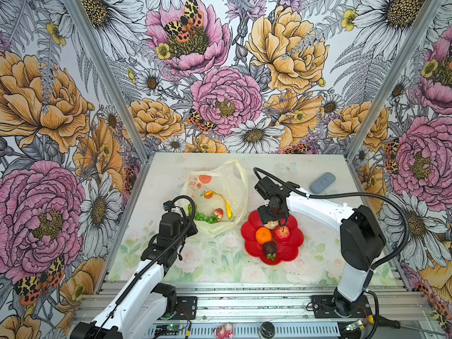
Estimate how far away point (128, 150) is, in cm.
110.3
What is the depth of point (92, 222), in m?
0.830
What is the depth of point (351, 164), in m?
1.266
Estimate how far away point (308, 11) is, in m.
0.761
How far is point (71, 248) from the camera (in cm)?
72.7
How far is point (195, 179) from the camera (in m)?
0.990
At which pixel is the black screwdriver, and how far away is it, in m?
(388, 322), 0.707 m
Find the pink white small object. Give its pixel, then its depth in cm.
(226, 331), 68.6 cm
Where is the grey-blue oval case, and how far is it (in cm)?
(319, 185), 106.9 cm
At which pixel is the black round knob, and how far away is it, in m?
(267, 330), 0.628 m
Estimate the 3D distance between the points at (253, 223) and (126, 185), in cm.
66.8
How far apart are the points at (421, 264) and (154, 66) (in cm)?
129.3
